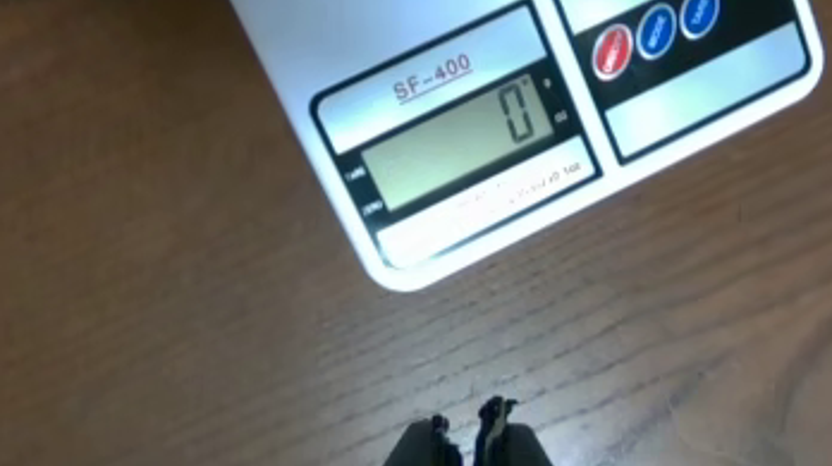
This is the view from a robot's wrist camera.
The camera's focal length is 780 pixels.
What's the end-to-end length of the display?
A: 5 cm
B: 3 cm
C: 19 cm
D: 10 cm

A: 5 cm

